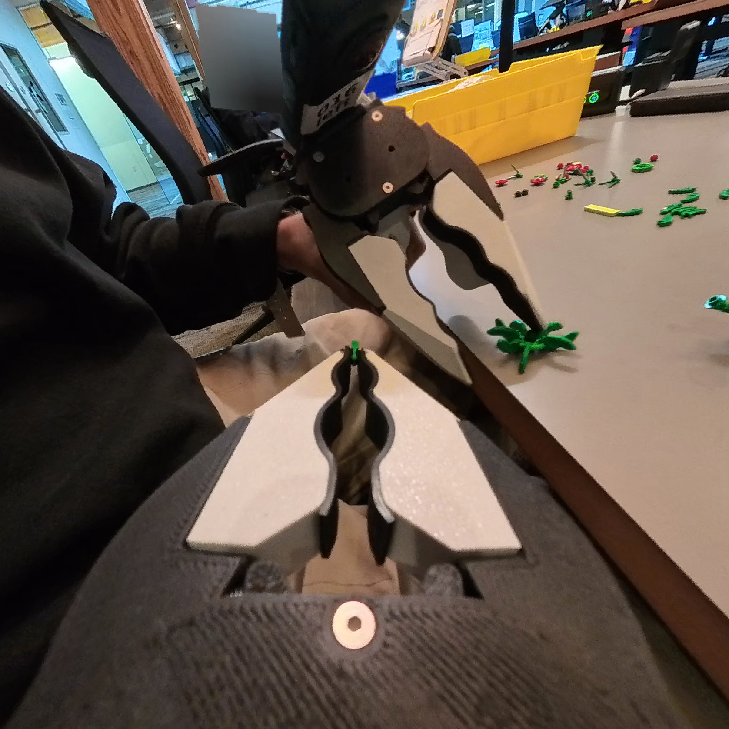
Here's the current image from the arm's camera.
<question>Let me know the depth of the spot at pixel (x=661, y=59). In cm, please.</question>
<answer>The depth is 67.0 cm.</answer>
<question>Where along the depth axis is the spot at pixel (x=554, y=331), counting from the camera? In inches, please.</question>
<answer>The depth is 8.5 in.</answer>
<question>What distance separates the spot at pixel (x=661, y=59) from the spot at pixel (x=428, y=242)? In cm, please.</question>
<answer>Around 68.6 cm.</answer>
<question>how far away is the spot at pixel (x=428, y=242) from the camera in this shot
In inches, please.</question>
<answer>It's roughly 14.8 in from the lens.</answer>
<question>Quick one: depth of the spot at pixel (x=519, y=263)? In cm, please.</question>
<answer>19.8 cm from the camera.</answer>
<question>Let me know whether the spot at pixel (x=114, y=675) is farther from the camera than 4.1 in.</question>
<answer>no</answer>
